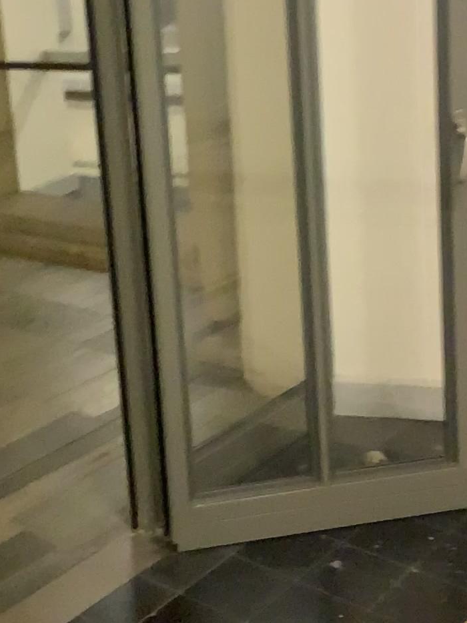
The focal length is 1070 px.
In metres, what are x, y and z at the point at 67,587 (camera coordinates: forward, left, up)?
(2.71, 0.41, -0.67)

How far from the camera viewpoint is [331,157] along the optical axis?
306 cm

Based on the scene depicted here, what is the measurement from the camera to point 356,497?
288 centimetres

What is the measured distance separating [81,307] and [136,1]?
245cm

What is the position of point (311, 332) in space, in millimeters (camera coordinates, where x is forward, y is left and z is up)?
(2779, -200, -51)

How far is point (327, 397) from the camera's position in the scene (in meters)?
2.89

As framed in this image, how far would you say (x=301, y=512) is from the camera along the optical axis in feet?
9.37

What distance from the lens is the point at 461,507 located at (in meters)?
2.93

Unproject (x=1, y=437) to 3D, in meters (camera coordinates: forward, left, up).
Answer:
(3.55, 0.76, -0.41)

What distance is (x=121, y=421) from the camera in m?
2.86

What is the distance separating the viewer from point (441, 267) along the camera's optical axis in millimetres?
2737

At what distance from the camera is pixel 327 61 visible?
2748 millimetres

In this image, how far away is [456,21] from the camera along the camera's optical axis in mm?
2558
